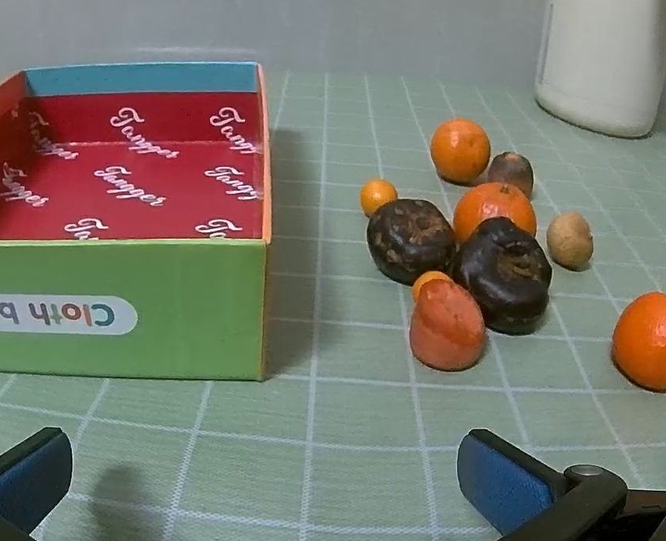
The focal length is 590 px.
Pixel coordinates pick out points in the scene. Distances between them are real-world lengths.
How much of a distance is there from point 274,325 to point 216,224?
84mm

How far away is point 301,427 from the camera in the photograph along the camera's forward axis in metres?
0.193

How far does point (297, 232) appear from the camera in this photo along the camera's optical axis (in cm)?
30.6

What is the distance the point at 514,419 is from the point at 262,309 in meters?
0.099

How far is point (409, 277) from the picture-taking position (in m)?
0.268

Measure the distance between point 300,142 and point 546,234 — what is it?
184 mm

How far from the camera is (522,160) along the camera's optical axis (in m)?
0.356

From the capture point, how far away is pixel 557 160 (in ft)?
1.435

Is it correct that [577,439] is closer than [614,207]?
Yes

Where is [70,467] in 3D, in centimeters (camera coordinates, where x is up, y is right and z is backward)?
(-4.5, -5.9, -11.9)

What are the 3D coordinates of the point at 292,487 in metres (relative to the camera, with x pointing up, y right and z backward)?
(-0.066, -0.012, -0.170)

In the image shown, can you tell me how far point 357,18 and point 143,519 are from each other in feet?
1.838

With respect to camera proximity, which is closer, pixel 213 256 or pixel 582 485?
pixel 582 485

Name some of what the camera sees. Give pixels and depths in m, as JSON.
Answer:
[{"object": "cream thermos jug", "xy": [611, 0], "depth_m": 0.443}, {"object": "empty cardboard box", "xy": [47, 307], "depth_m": 0.179}, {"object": "reddish fruit", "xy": [447, 327], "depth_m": 0.218}]

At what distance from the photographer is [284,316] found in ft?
0.802

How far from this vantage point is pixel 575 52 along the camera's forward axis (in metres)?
0.488

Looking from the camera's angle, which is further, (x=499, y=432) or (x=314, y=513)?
(x=499, y=432)

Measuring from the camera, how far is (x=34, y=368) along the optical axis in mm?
194
